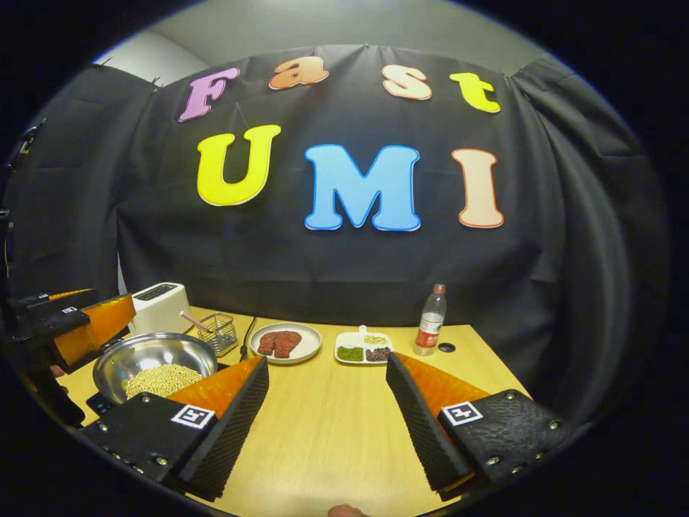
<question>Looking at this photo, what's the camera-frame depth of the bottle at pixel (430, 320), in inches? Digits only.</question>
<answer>21.4</answer>
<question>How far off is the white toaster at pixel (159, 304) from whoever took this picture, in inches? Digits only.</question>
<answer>18.7</answer>
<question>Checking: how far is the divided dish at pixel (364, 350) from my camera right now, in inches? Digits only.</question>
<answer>22.6</answer>
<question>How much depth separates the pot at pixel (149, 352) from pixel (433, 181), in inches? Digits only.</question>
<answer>12.9</answer>
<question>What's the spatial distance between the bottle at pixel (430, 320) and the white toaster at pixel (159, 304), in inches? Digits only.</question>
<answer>28.7</answer>
